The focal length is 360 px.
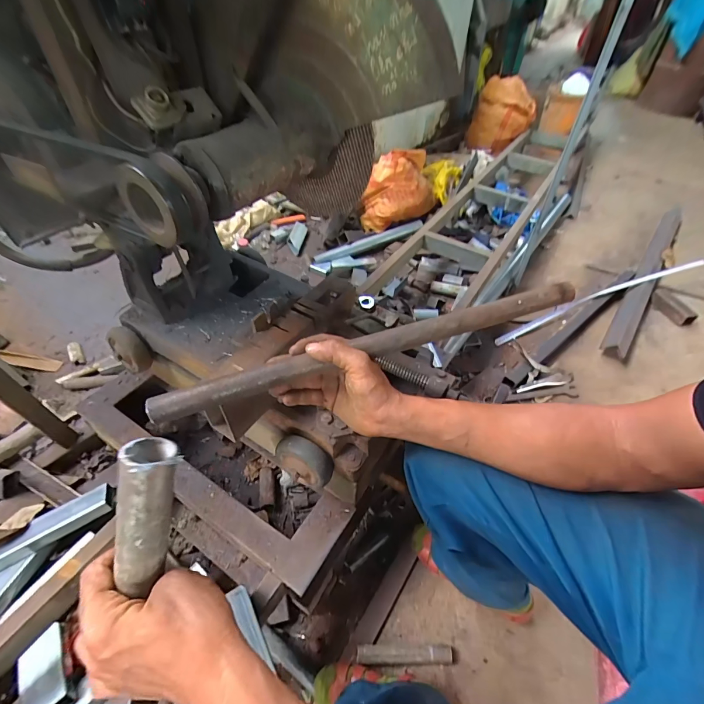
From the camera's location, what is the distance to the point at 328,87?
42.2 cm

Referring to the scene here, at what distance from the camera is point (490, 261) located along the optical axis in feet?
3.83

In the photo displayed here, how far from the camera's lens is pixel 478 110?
2.23 m

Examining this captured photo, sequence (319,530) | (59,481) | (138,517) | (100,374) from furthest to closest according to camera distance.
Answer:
(100,374) → (59,481) → (319,530) → (138,517)

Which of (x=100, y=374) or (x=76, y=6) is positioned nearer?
(x=76, y=6)

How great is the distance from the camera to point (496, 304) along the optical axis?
42.0 centimetres

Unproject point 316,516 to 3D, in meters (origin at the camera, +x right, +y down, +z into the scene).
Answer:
(-0.061, 0.281, 0.621)

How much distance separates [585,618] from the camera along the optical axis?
367 millimetres

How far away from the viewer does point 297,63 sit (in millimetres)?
417

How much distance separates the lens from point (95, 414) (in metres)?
0.75

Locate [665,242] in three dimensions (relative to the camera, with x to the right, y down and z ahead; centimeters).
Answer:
(142.7, -49.6, 165.5)

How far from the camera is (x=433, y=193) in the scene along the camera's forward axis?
1653 mm

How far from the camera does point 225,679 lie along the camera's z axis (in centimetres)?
22.3

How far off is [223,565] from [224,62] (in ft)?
2.37

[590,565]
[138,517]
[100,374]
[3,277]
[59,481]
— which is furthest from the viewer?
[3,277]

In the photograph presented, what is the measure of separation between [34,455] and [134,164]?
0.88 metres

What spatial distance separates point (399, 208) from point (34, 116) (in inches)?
46.31

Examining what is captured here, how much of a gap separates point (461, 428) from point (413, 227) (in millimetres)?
1281

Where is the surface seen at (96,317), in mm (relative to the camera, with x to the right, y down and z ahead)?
(-846, -115, 1206)

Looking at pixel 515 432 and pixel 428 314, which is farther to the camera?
pixel 428 314

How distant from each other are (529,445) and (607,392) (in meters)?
0.92

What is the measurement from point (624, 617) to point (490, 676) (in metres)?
0.45

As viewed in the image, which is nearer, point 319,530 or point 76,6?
point 76,6
